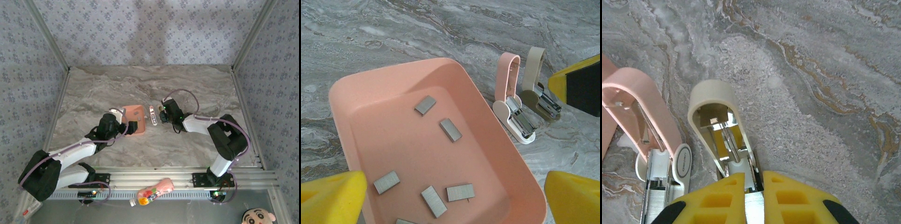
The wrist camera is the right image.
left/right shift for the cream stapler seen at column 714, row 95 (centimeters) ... left 1.6
